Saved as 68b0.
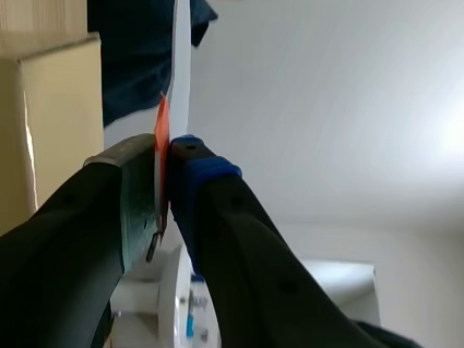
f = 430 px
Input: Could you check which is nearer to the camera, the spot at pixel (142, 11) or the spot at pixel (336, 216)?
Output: The spot at pixel (142, 11).
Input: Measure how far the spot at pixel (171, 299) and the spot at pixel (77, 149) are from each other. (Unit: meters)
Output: 2.07 m.
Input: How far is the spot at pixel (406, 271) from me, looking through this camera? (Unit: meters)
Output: 2.55 m.
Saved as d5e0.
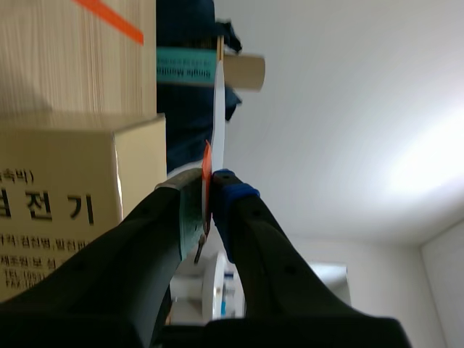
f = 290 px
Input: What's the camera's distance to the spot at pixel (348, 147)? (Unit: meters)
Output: 1.48 m.
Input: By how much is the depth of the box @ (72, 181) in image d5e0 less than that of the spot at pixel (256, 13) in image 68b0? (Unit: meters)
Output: 1.06 m.
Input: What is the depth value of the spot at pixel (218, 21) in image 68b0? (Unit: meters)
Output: 1.27 m.
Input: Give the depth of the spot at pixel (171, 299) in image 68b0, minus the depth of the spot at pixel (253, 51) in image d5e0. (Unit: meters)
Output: 1.09 m.
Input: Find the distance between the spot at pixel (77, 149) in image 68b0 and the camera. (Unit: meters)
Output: 0.23 m.
